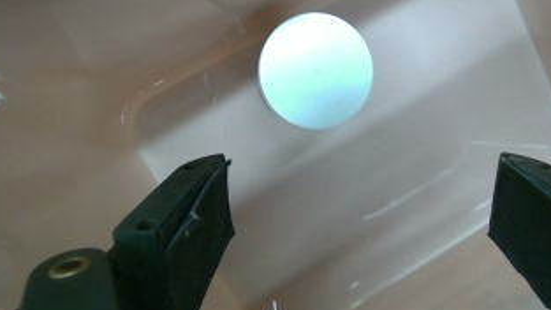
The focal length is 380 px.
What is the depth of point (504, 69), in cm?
20.5
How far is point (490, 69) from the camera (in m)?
0.204
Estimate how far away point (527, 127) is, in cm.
21.1
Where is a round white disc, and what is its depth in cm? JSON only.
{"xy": [315, 71], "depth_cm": 13.3}
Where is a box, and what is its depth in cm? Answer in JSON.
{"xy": [444, 161], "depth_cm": 20.5}
